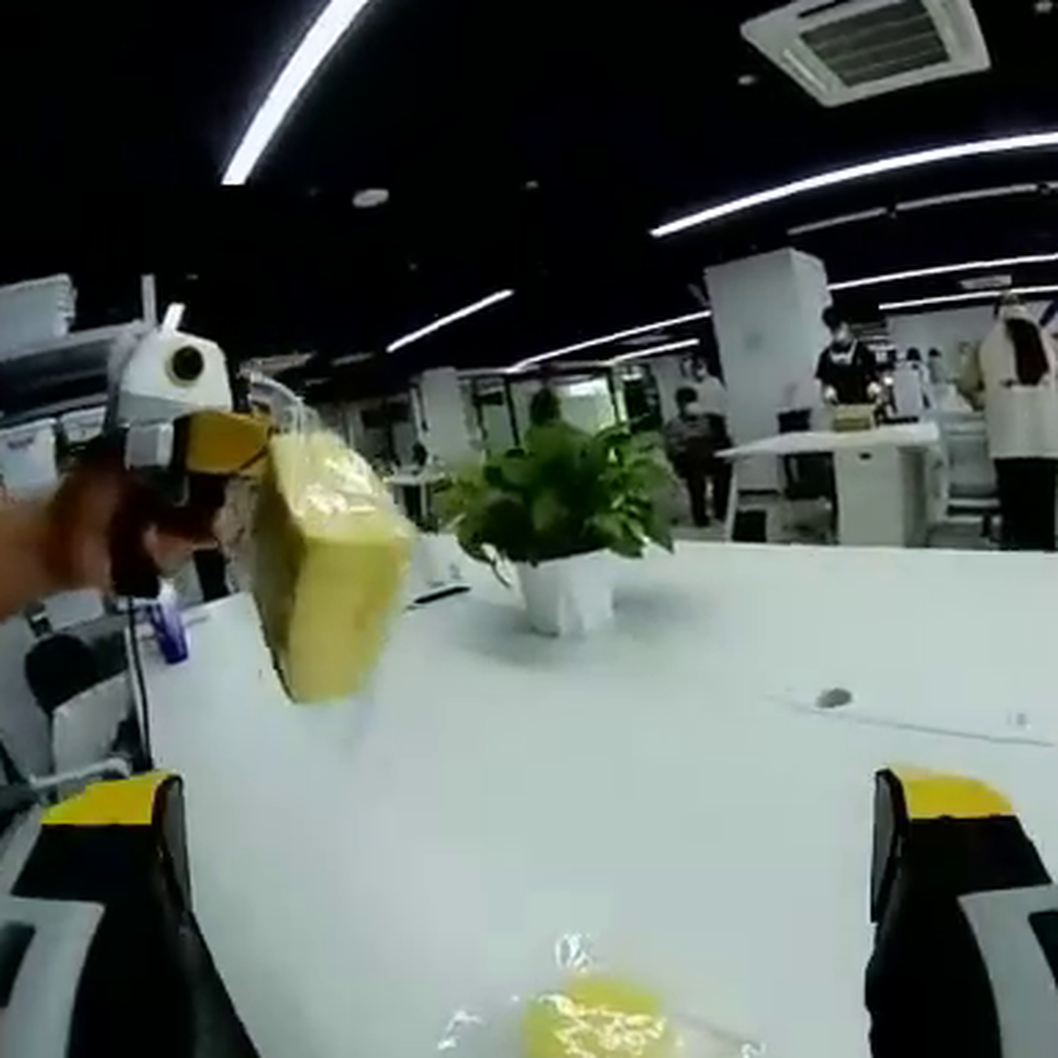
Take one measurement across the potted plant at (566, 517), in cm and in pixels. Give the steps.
Real size: about 29.0 cm
Endpoints: (516, 563), (656, 438)
Size in the image = sqrt((656 - 516)^2 + (563 - 438)^2) = 188 px
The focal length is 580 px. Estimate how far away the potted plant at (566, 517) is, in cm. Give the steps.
Depth = focal length * real size / size in the image = 580 * 29.0 / 188 = 89.5 cm
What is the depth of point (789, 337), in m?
4.907
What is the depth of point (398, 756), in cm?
60.2
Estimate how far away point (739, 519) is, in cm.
400.1
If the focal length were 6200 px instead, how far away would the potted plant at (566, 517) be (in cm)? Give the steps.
Depth = focal length * real size / size in the image = 6200 * 29.0 / 188 = 956.4 cm
